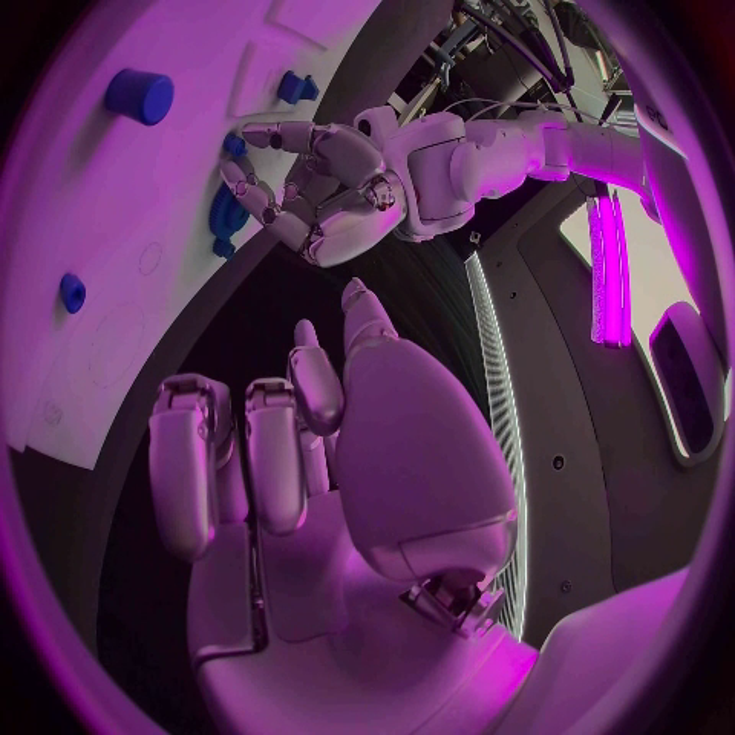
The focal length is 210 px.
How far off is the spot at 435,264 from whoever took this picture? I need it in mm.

approximately 1855mm

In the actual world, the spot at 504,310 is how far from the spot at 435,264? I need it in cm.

approximately 94.2cm

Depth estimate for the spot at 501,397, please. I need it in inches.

approximately 65.4in

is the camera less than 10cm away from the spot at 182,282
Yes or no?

no

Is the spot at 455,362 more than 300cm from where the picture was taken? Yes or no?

no

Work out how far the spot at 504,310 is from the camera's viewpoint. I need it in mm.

approximately 1966mm

